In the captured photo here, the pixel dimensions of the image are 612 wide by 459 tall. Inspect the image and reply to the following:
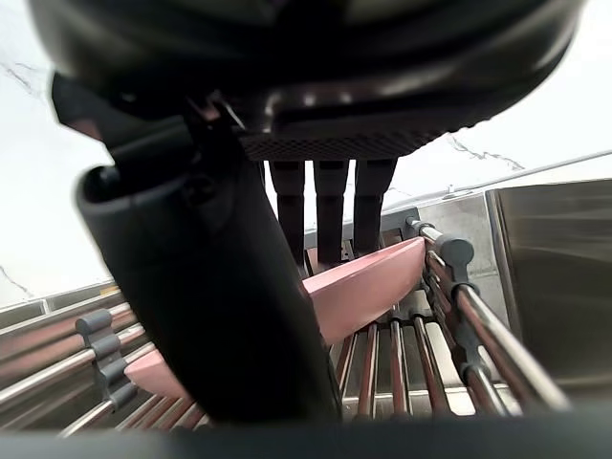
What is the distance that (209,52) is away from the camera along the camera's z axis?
1.71 inches

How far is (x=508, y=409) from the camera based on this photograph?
0.06 meters

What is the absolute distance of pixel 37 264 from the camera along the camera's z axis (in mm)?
618

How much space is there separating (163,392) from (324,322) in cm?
8.4

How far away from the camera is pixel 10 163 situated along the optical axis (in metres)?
0.60

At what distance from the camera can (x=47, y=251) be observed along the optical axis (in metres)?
0.61

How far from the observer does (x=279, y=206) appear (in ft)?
0.44

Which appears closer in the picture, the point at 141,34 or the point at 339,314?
the point at 141,34

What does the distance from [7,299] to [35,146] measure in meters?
0.37

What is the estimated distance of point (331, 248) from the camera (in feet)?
0.52

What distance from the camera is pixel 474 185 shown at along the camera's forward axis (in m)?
0.40

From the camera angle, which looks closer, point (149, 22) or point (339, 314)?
point (149, 22)

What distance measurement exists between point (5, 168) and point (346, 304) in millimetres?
863

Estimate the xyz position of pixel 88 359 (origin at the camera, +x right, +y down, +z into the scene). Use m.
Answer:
(-0.124, 0.069, 0.160)

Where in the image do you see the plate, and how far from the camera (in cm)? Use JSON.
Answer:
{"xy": [367, 281], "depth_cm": 10.1}

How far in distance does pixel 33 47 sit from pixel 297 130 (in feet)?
2.78

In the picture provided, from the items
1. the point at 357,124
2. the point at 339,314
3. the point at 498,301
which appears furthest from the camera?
the point at 498,301

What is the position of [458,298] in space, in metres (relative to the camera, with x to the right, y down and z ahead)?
(0.046, 0.020, 0.090)
